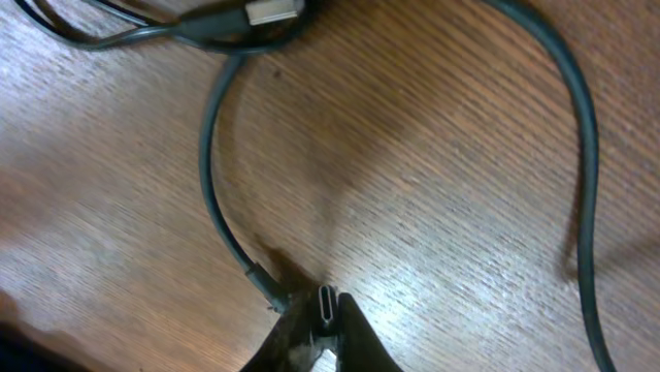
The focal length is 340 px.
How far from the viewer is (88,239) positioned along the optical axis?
148 millimetres

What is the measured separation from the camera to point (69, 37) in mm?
109

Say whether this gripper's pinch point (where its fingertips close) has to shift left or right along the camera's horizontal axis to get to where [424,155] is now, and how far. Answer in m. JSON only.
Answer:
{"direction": "right", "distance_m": 0.031}

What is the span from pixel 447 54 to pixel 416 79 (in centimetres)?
1.0

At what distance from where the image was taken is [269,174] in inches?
4.61

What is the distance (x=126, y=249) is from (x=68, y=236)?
0.095ft

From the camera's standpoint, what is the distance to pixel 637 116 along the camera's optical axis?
9.0 centimetres

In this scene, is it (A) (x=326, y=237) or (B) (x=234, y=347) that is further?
(B) (x=234, y=347)

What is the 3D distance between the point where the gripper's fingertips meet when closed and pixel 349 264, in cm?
3.4

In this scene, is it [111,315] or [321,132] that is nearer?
[321,132]

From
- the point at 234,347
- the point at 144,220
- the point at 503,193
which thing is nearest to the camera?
the point at 503,193

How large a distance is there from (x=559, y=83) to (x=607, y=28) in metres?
0.01

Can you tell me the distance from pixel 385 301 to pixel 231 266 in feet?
0.21

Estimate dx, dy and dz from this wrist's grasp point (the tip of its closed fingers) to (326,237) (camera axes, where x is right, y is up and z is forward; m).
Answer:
(0.000, 0.016, 0.029)

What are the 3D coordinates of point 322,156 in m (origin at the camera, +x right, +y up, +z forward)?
(-0.002, 0.009, 0.111)

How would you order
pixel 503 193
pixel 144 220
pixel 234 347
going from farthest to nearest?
1. pixel 234 347
2. pixel 144 220
3. pixel 503 193

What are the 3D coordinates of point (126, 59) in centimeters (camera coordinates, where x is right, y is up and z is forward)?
(-6.6, 4.1, 10.9)

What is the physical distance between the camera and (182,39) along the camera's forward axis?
0.332ft

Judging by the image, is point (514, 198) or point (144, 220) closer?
point (514, 198)

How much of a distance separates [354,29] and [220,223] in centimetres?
8.2

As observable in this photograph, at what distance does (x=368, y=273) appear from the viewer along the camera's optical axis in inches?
5.03

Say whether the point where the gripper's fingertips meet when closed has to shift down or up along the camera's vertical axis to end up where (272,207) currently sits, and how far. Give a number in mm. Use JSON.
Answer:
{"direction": "up", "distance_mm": 27}

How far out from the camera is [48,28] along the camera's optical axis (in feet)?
0.36

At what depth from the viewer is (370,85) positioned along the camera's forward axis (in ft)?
0.32

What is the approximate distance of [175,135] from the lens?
11.7 centimetres

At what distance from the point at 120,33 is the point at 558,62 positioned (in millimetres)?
128

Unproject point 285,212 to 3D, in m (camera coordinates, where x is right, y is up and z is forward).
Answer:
(-0.015, -0.010, 0.123)
